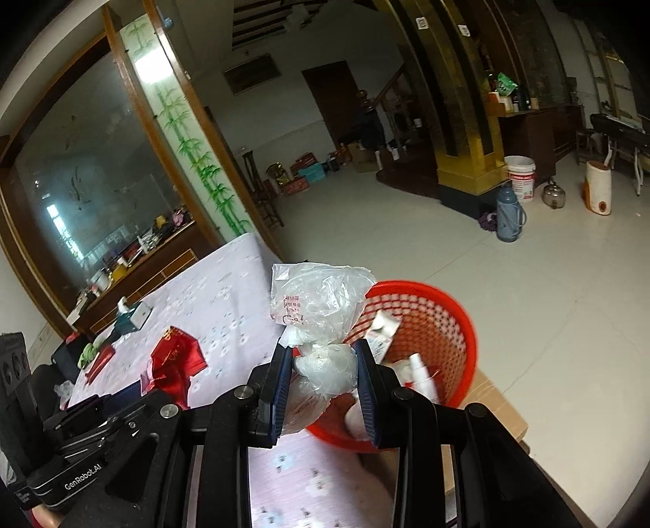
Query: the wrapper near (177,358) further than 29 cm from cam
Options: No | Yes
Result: No
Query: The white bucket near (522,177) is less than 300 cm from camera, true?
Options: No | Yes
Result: Yes
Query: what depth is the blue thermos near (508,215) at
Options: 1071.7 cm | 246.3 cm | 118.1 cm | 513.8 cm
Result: 118.1 cm
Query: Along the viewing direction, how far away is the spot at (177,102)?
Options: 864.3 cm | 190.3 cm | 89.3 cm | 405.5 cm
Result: 89.3 cm
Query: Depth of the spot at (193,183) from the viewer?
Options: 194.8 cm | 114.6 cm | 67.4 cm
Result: 114.6 cm
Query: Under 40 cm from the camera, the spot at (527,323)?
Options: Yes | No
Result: No
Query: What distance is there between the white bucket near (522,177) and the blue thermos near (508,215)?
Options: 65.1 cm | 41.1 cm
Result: 65.1 cm
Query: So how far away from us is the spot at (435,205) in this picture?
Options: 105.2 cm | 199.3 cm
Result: 199.3 cm
